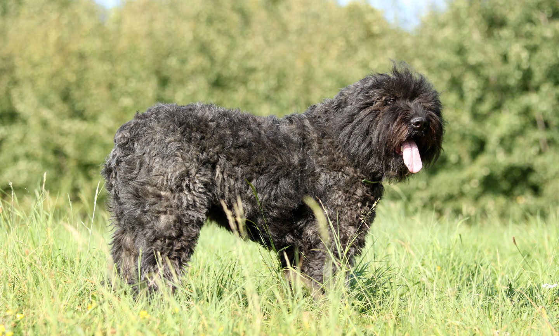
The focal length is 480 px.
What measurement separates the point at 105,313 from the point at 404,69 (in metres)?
3.26

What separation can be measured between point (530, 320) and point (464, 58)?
575 inches

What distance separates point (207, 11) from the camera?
2155 centimetres

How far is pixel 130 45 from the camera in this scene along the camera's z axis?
19.8m

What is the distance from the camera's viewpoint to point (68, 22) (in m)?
23.7

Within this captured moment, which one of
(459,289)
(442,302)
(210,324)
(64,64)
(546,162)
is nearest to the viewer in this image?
(210,324)

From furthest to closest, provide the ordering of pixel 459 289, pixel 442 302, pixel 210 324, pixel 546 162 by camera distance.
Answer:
pixel 546 162, pixel 459 289, pixel 442 302, pixel 210 324

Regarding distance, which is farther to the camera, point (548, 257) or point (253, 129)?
point (548, 257)

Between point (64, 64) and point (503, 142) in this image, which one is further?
point (64, 64)

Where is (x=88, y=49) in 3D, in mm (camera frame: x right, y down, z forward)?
(-8271, -5139, 20625)

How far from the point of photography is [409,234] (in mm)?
5734

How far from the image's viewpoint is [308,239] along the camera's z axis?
4.00 m

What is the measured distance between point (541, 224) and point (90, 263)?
18.9 ft

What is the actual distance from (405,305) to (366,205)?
2.89ft

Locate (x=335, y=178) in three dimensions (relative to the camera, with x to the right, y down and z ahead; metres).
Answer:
(0.47, 0.09, 4.03)

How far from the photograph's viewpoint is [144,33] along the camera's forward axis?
19875 millimetres

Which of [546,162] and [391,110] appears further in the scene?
[546,162]

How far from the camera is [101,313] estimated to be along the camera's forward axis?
120 inches

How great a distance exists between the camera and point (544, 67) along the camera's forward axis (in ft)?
50.0

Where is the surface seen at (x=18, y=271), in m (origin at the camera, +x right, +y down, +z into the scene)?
(-1.93, 0.77, 3.53)

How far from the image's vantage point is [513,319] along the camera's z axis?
348 cm

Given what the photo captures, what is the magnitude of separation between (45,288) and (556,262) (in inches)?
173

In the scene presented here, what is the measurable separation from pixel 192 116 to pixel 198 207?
0.74m
